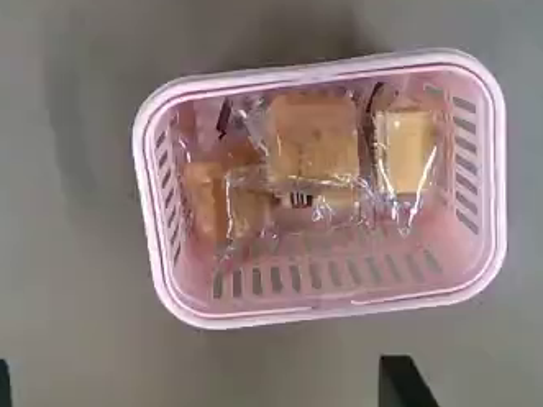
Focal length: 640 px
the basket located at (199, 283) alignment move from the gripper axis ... 2.3 cm left and 11.1 cm down.
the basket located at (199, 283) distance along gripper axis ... 37.2 cm.
